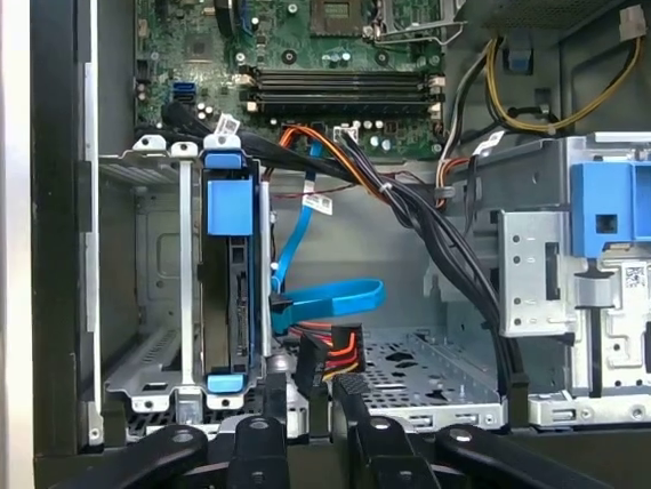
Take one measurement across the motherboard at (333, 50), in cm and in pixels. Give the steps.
Real span ≈ 24.3 cm
Edges: (137, 50), (442, 50)
Apparent span = 442 - 137 = 305 px
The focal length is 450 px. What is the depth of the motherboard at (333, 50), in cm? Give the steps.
Depth = focal length × real span / apparent span = 450 × 24.3 / 305 = 35.9 cm
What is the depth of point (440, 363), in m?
0.306
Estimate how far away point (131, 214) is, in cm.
35.3
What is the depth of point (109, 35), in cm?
27.4
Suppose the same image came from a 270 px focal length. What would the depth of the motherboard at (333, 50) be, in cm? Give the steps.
Depth = focal length × real span / apparent span = 270 × 24.3 / 305 = 21.5 cm
